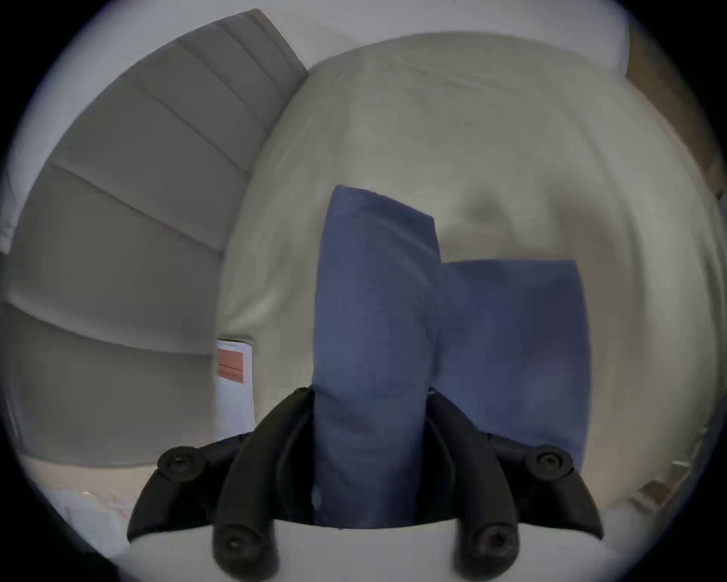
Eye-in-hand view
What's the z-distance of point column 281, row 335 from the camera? 21.5cm
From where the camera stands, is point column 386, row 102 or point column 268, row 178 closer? point column 386, row 102
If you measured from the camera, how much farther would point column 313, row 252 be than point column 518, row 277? 8.1cm
